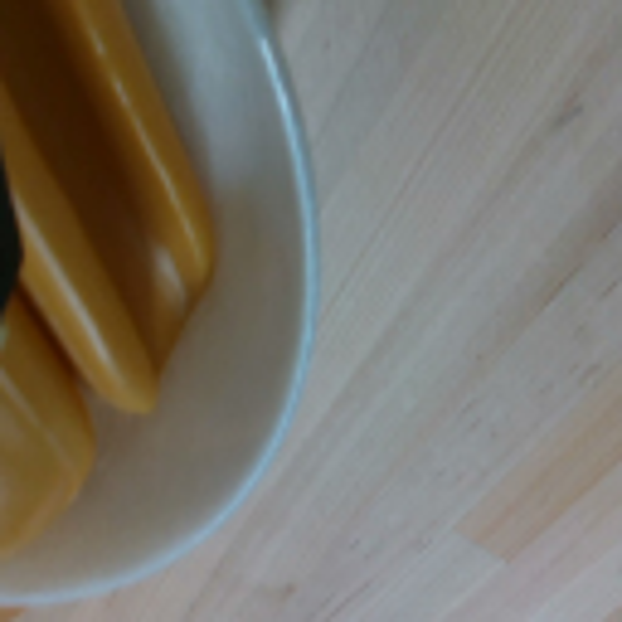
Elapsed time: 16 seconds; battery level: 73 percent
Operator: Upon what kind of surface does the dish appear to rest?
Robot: The dish appears to rest on a light-coloured wooden surface.
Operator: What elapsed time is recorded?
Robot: 16 seconds
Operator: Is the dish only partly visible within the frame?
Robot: Yes, only partly.
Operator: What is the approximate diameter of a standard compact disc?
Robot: A standard compact disc is approximately 12 centimetres in diameter.
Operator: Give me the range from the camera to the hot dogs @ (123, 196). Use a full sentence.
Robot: The picture puts the hot dogs @ (123, 196) at a depth of 4.6 in.
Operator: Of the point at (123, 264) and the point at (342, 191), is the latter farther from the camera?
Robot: Yes.
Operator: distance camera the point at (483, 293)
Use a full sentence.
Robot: The camera sees the point at (483, 293) at a depth of 6.5 in.
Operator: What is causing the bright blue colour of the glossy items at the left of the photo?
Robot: The glossy items at the left are not bright blue; they are a yellowish-orange colour.
